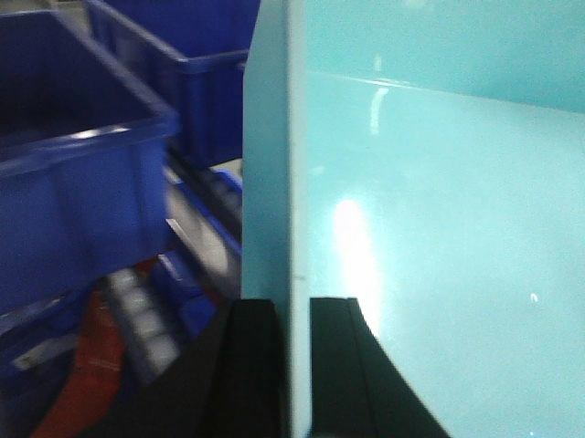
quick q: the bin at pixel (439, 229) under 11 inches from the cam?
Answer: Yes.
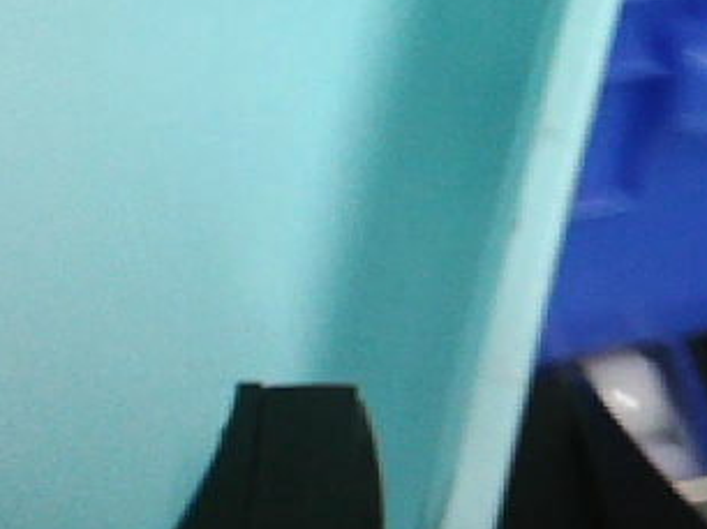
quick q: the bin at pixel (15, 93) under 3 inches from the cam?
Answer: No.
